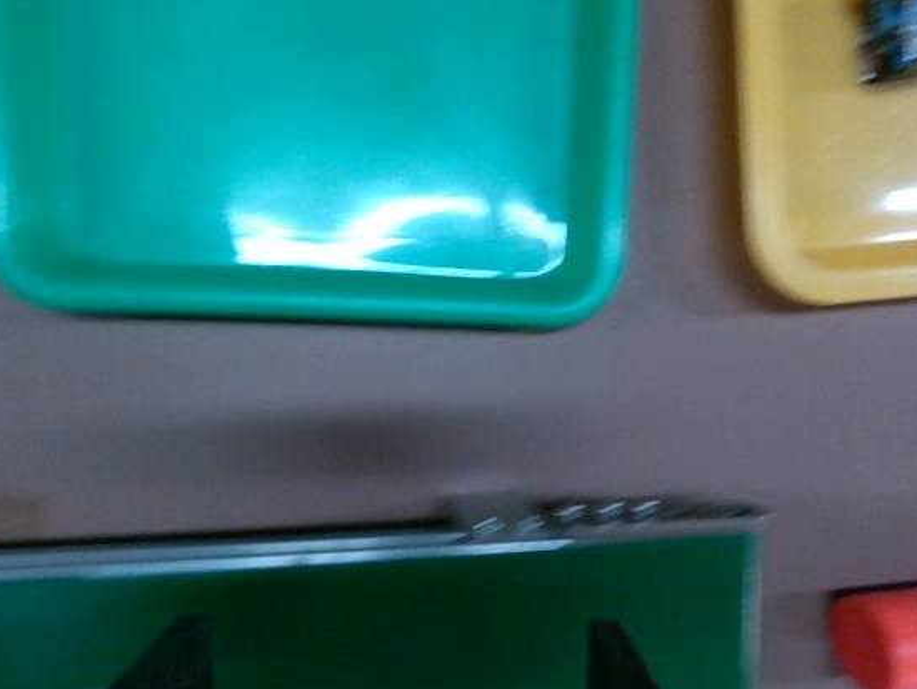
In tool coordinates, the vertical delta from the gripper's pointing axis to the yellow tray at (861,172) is 0.149 meters up.
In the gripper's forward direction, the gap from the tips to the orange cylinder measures 0.119 meters.
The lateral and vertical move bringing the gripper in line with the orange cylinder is 0.221 meters to the right and 0.066 meters down.
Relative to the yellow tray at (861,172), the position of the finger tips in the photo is lower.
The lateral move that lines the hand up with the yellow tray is 0.203 meters to the right.
